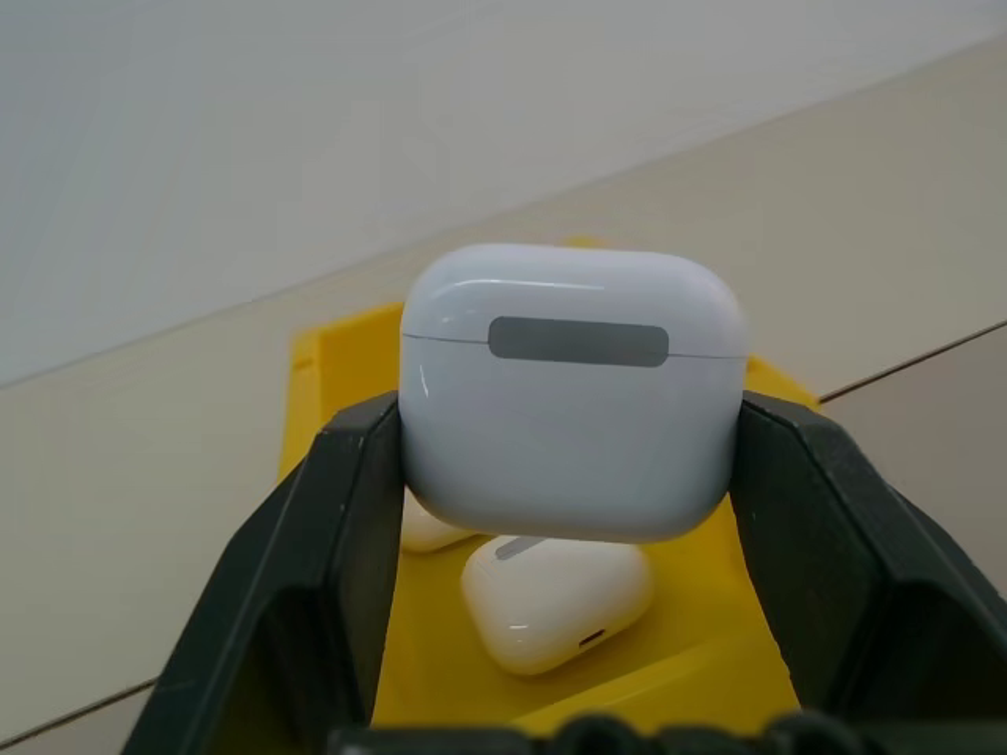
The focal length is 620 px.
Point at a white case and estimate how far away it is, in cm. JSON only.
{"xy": [570, 386], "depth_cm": 8.5}
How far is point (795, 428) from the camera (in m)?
0.076
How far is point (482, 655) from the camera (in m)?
0.184
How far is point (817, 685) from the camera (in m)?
0.068
